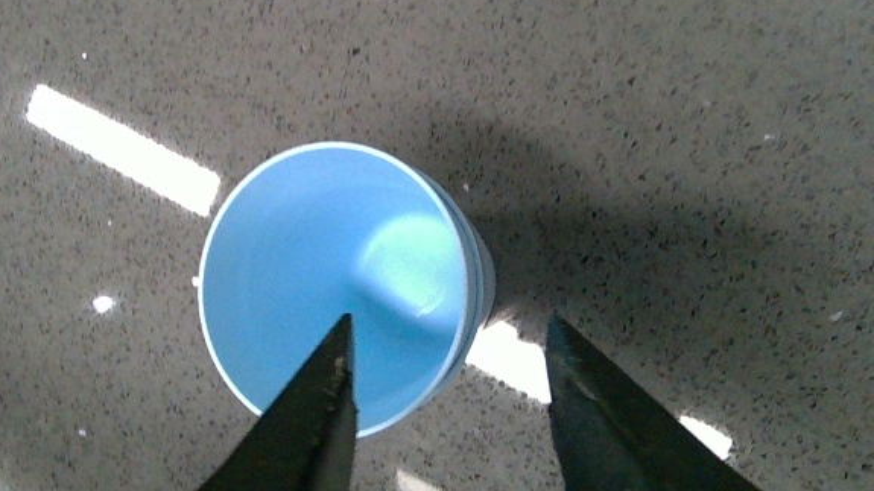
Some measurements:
Prompt: From fingertips to the blue cup, what's the distance in centimetres? Digits only.
Response: 10.8

